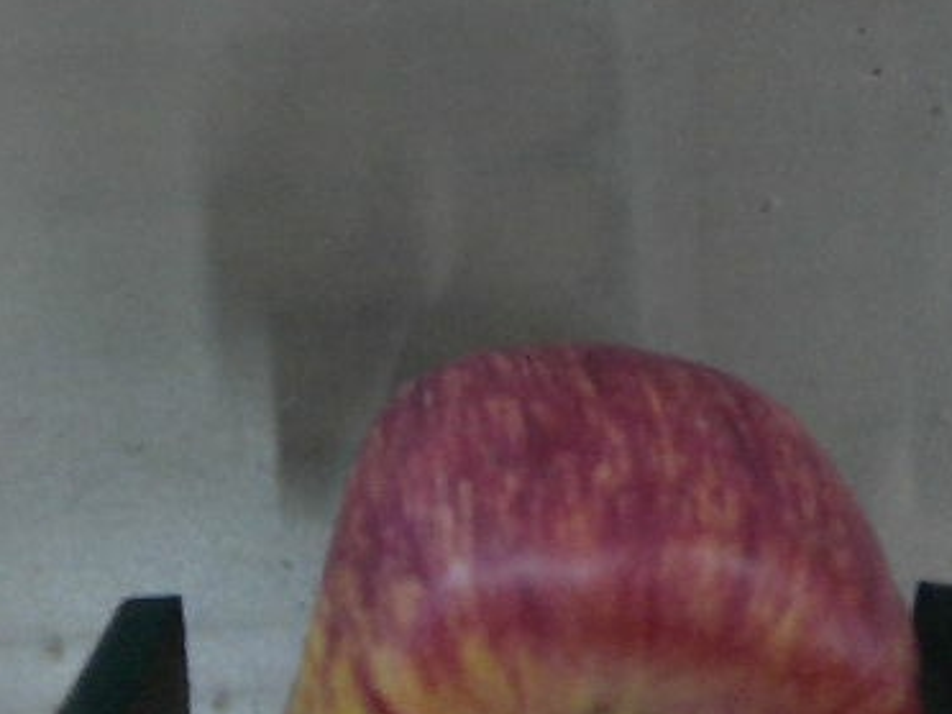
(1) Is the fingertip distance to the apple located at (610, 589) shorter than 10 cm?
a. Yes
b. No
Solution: a. Yes
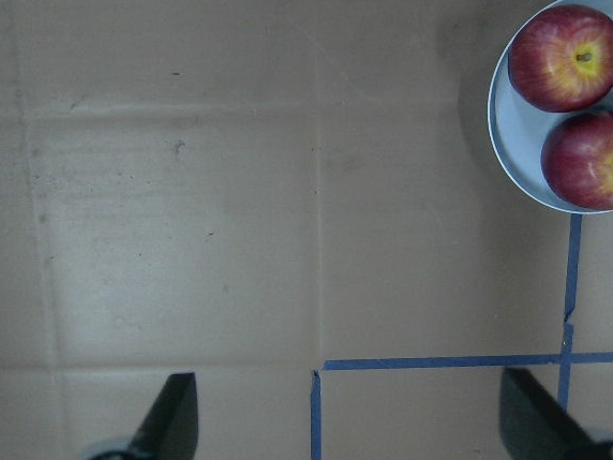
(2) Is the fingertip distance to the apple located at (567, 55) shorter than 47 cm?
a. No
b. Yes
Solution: b. Yes
